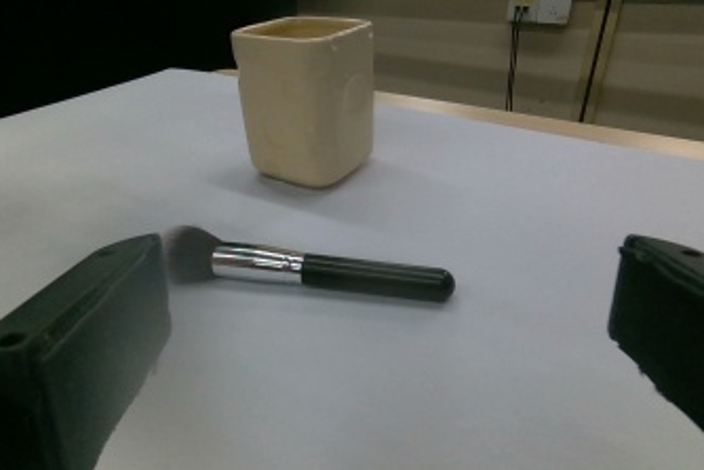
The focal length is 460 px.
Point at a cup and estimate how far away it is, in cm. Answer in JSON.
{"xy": [302, 55], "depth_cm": 28.9}
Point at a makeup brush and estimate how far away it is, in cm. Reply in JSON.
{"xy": [207, 258], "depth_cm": 25.5}
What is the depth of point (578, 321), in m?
0.225
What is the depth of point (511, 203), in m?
0.320
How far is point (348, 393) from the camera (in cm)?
19.6
